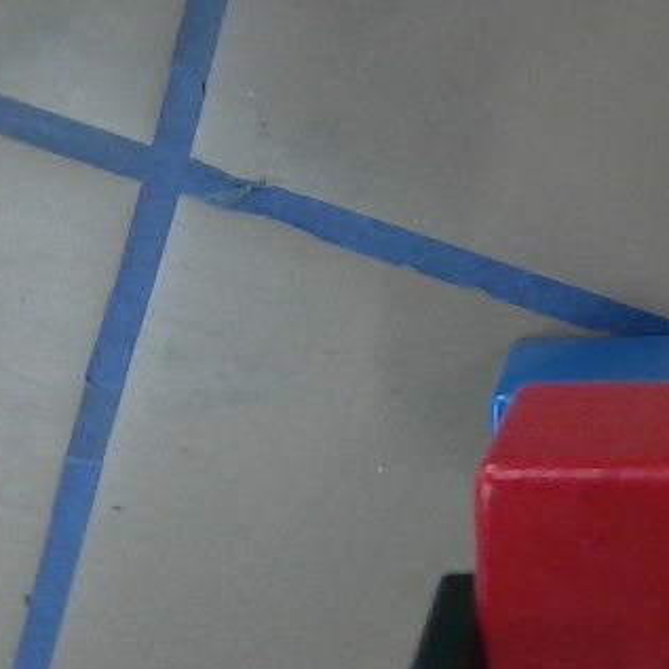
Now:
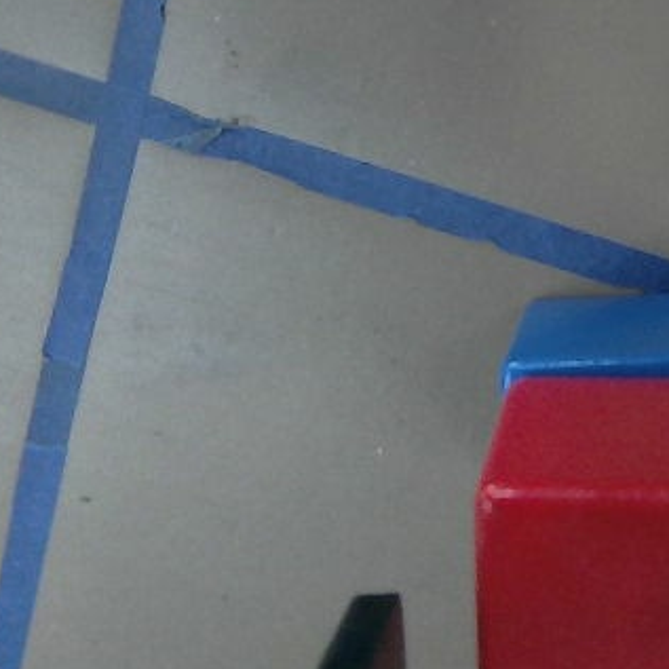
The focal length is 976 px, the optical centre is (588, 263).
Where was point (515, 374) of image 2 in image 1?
[503, 399]
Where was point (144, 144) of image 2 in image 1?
[183, 199]
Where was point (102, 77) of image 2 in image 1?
[148, 141]
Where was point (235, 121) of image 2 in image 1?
[263, 181]
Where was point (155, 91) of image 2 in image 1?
[194, 155]
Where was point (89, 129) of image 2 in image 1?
[136, 185]
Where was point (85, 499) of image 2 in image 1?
[117, 507]
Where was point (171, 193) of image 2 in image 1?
[205, 241]
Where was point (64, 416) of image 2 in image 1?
[102, 434]
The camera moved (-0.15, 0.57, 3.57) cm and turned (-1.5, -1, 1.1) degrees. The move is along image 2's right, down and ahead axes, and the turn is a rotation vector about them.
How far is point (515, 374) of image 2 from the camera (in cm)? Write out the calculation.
In image 1: (503, 399)
Lens distortion: small
Without the rotation = (503, 399) rotated by (1.5, 1, -1.1) degrees = (523, 374)
Shift in x = 523 − 515 = 8 px, too small to triangulate
Depth ≈ 17.7 cm
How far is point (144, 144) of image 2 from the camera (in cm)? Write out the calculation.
In image 1: (183, 199)
Lens distortion: small
Without the rotation = (183, 199) rotated by (1.5, 1, -1.1) degrees = (201, 181)
Shift in x = 201 − 144 = 57 px
Pixels from centre = 201 − 588 = -387 px
Depth = (focal length × move right − pixels from centre × move ahead) ÷ shift = (976 × (-0.15) − (-387) × 3.57) ÷ 57 = (-146.4 − (-1381.59)) ÷ 57 = 1235.19 ÷ 57 = 21.7 cm
